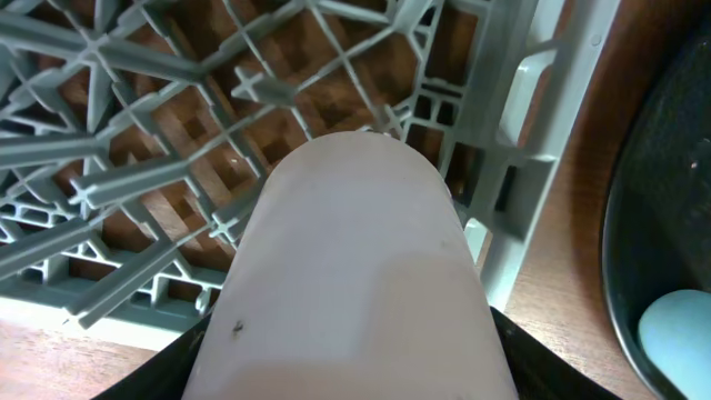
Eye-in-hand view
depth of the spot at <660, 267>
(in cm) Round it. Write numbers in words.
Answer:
Twenty-four centimetres.
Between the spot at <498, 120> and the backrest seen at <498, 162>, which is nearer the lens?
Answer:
No backrest visible.
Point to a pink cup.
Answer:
<356, 279>
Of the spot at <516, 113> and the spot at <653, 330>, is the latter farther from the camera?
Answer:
Yes.
